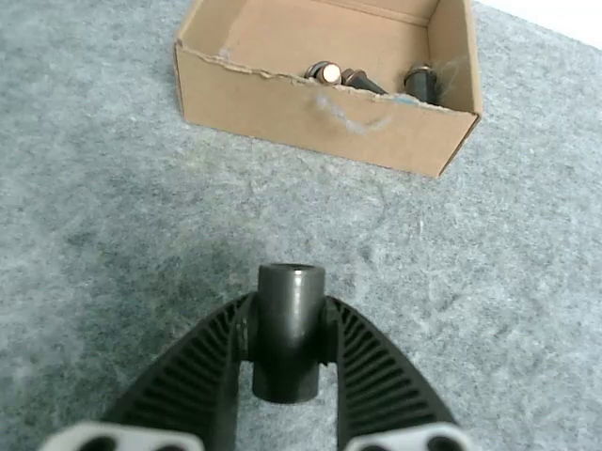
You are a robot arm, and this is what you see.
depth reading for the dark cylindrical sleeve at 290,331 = 117 mm.
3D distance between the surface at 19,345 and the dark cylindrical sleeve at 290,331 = 117 mm.
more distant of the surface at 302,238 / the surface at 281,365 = The surface at 302,238.
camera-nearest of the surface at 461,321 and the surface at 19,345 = The surface at 19,345.
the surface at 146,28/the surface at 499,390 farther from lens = The surface at 146,28.
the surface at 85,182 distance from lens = 205 mm.
